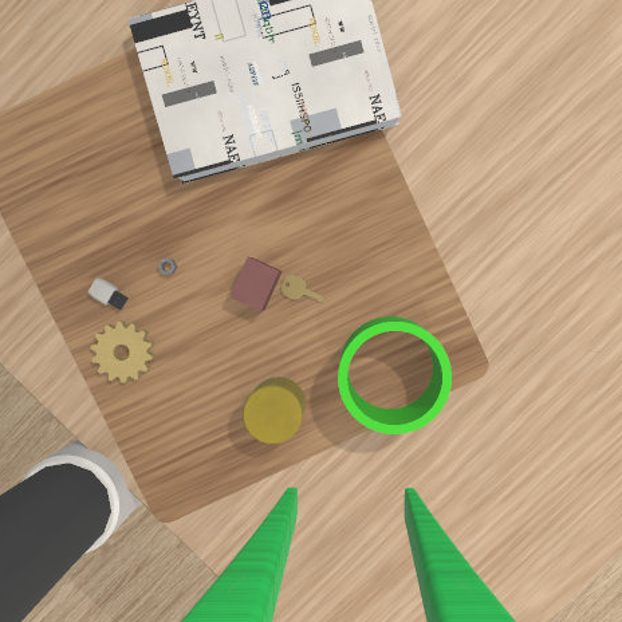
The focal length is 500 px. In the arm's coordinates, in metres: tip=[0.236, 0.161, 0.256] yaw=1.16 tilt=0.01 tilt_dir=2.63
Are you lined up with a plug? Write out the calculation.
Plug: at (107, 294)
Spot straight below the gripper: (352, 350)
Gap right in the image ≈ -0.212 m
Gap up in the image ≈ 0.041 m
Image right, in the arm's axes = (cos(yaw), sin(yaw)) = (cos(1.16), sin(1.16)) = (0.399, 0.917)
Image up, in the arm's axes = (-sin(yaw), cos(yaw)) = (-0.917, 0.399)
Move = gap right × image right + gap up × image up = -0.212 × (0.399, 0.917) + 0.041 × (-0.917, 0.399) = (-0.122, -0.178) m
Goal = tip + move = (0.236, 0.161) + (-0.122, -0.178) = (0.114, -0.017) m
Length of the move = √((-0.122)² + (-0.178)²) = 0.216 m
Lined up (within 0.02 m)? 0.216 ≥ 0.02, so no
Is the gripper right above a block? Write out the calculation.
Block: at (255, 283)
Spot straight below the gripper: (352, 350)
Gap right in the image ≈ -0.083 m
Gap up in the image ≈ 0.052 m
Image right, in the arm's axes = (cos(yaw), sin(yaw)) = (cos(1.16), sin(1.16)) = (0.399, 0.917)
Image up, in the arm's axes = (-sin(yaw), cos(yaw)) = (-0.917, 0.399)
Move = gap right × image right + gap up × image up = -0.083 × (0.399, 0.917) + 0.052 × (-0.917, 0.399) = (-0.081, -0.055) m
Goal = tip + move = (0.236, 0.161) + (-0.081, -0.055) = (0.155, 0.106) m
Length of the move = √((-0.081)² + (-0.055)²) = 0.098 m
Lined up (within 0.02 m)? 0.098 ≥ 0.02, so no
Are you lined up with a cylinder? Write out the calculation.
Cylinder: at (274, 410)
Spot straight below the gripper: (352, 350)
Gap right in the image ≈ -0.064 m
Gap up in the image ≈ -0.052 m
Image right, in the arm's axes = (cos(yaw), sin(yaw)) = (cos(1.16), sin(1.16)) = (0.399, 0.917)
Image up, in the arm's axes = (-sin(yaw), cos(yaw)) = (-0.917, 0.399)
Move = gap right × image right + gap up × image up = -0.064 × (0.399, 0.917) + (-0.052) × (-0.917, 0.399) = (0.022, -0.079) m
Goal = tip + move = (0.236, 0.161) + (0.022, -0.079) = (0.258, 0.082) m
Length of the move = √(0.022² + (-0.079)²) = 0.082 m
Lined up (within 0.02 m)? 0.082 ≥ 0.02, so no
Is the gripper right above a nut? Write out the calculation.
Nut: at (162, 266)
Spot straight below the gripper: (352, 350)
Gap right in the image ≈ -0.166 m
Gap up in the image ≈ 0.066 m
Image right, in the arm's axes = (cos(yaw), sin(yaw)) = (cos(1.16), sin(1.16)) = (0.399, 0.917)
Image up, in the arm's axes = (-sin(yaw), cos(yaw)) = (-0.917, 0.399)
Move = gap right × image right + gap up × image up = -0.166 × (0.399, 0.917) + 0.066 × (-0.917, 0.399) = (-0.127, -0.126) m
Goal = tip + move = (0.236, 0.161) + (-0.127, -0.126) = (0.109, 0.035) m
Length of the move = √((-0.127)² + (-0.126)²) = 0.179 m
Lined up (within 0.02 m)? 0.179 ≥ 0.02, so no
